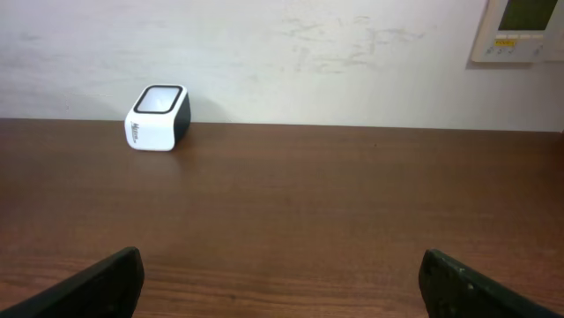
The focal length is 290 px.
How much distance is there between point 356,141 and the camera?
0.555 metres

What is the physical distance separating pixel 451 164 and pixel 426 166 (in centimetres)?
4.7

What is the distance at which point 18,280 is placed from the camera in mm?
283

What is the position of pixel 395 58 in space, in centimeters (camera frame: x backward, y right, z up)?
(-55.5, 22.6, 19.3)

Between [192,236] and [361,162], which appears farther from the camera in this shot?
[361,162]

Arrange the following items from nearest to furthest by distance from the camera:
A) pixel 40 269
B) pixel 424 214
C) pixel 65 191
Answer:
pixel 40 269, pixel 424 214, pixel 65 191

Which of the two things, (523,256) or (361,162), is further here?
(361,162)

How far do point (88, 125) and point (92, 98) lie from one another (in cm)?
6.2

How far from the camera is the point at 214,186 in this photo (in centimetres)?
42.3

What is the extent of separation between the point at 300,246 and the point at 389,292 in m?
0.101

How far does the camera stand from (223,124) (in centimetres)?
62.5

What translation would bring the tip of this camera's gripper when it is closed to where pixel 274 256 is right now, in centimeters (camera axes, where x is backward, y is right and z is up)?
(-21.6, -0.5, -7.2)

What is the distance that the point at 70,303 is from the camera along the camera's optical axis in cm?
6.4

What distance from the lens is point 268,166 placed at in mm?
473

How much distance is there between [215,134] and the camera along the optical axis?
57.9 centimetres

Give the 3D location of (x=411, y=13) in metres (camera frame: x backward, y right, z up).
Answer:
(-0.516, 0.241, 0.262)

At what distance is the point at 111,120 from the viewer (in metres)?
0.642

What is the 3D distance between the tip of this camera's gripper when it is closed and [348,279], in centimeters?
22.1

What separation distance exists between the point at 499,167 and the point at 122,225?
582 millimetres

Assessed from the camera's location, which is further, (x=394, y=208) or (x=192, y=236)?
(x=394, y=208)

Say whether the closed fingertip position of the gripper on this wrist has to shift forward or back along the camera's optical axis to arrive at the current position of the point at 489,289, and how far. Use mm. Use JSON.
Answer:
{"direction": "back", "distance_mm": 29}

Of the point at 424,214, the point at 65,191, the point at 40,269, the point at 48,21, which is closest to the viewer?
the point at 40,269

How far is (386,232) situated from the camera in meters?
0.343

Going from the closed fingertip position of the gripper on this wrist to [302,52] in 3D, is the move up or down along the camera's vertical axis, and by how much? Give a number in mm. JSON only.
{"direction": "up", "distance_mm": 240}

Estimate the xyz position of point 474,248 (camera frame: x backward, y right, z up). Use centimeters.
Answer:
(-32.2, 22.2, -10.3)

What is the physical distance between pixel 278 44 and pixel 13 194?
48.8 centimetres

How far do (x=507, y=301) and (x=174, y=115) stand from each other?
1.665ft
